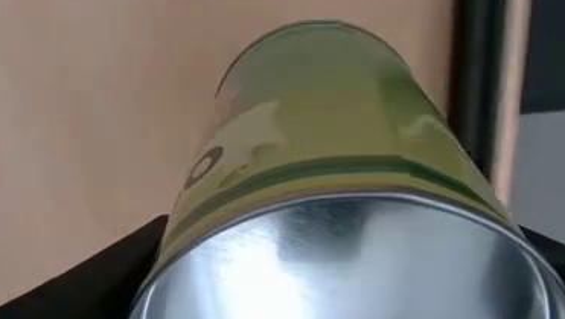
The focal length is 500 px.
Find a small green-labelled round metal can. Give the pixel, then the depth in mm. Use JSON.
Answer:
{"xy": [325, 161], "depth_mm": 72}

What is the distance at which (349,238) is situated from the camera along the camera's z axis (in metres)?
0.075

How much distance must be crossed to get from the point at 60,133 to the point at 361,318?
0.151 meters

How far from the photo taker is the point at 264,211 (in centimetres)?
6.5

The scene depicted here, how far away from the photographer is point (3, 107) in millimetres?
182

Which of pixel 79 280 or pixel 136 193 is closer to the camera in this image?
pixel 79 280

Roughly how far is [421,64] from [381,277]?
17.1cm

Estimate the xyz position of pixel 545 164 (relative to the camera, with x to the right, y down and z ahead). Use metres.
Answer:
(0.678, 0.012, 1.265)

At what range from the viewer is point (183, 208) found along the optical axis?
0.078 m

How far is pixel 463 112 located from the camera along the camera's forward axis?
24.1cm

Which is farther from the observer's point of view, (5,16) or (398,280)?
(5,16)

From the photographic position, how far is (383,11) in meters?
0.196

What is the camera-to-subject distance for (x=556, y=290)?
75 mm

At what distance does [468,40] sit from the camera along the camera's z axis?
23.6 centimetres

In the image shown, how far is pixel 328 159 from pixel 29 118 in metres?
0.152

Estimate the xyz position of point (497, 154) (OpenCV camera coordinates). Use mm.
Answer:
(111, -2, 255)

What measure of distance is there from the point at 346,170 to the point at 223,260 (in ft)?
0.074

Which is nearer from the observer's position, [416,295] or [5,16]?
[416,295]
